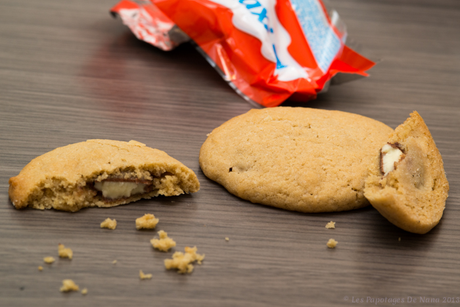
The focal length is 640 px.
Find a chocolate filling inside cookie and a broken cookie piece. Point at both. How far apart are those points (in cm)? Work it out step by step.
Chocolate filling inside cookie: at (124, 187), depth ≈ 24.8 cm
Broken cookie piece: at (99, 176), depth ≈ 24.3 cm
Offset in the image plane ≈ 1.0 cm
Depth offset = 24.8 − 24.3 = 0.5 cm
Distance = √(offset in the image plane² + depth offset²) = √(1.0² + 0.5²) = 1.1 cm
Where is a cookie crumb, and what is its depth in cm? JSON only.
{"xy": [184, 260], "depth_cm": 22.5}
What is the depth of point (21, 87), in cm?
31.7
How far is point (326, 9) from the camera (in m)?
0.34
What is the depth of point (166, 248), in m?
0.23
